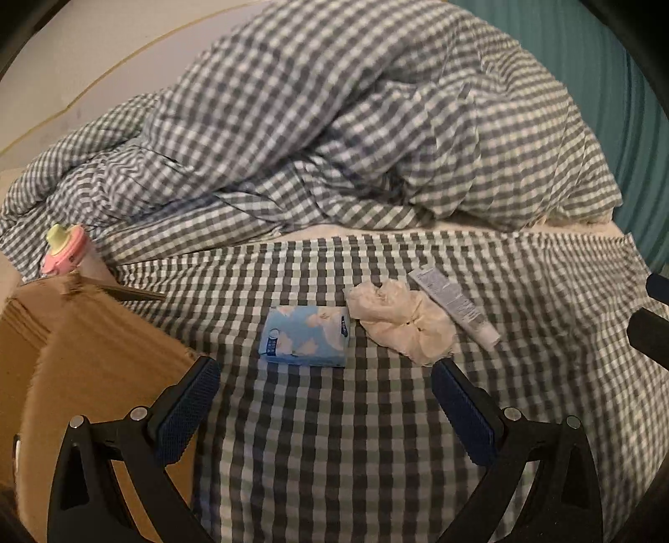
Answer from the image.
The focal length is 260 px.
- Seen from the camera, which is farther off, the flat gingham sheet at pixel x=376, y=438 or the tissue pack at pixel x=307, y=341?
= tissue pack
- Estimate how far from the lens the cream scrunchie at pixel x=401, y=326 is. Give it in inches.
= 7.8
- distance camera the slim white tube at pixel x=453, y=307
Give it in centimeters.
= 22.1
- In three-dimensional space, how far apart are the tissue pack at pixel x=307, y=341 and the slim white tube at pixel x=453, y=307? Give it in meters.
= 0.138
